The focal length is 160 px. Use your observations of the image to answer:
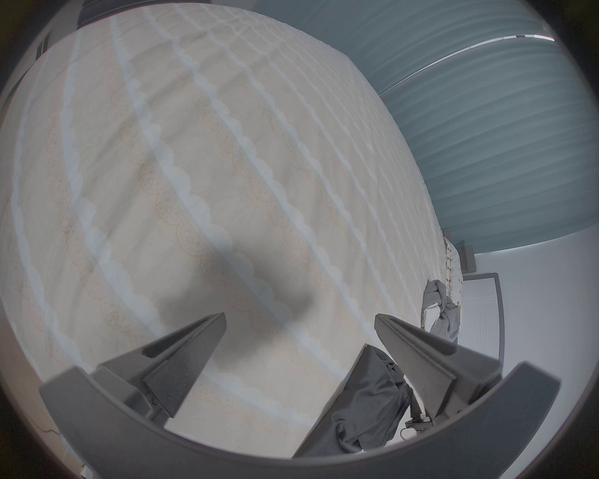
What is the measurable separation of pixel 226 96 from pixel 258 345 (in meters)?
0.258

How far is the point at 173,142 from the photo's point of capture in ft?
0.339

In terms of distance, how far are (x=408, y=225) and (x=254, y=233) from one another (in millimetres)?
450

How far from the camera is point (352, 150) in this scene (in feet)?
0.905

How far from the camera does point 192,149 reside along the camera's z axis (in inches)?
4.46

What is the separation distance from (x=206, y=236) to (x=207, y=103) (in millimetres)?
143

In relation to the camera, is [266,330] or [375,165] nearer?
[266,330]

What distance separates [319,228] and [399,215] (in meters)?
0.302

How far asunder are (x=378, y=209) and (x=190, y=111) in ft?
1.051

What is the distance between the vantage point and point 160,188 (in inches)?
3.78

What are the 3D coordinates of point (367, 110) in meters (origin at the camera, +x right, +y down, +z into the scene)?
(0.227, -0.429, 0.425)

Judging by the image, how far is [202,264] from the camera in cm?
10.9

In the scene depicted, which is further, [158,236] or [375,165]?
[375,165]

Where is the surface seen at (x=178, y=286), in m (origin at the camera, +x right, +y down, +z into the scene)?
(-0.084, 0.033, 0.096)

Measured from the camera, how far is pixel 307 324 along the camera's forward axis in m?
0.155

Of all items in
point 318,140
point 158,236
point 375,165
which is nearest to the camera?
point 158,236

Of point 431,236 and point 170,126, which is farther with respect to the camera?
point 431,236

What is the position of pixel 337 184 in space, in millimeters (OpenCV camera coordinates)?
(55, -81, 224)

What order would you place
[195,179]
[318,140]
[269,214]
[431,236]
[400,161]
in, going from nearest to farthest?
[195,179] → [269,214] → [318,140] → [400,161] → [431,236]

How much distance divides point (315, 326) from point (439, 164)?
152.1cm

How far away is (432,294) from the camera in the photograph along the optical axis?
0.421 m

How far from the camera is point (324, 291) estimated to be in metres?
0.176

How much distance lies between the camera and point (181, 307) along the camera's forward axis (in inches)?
3.71
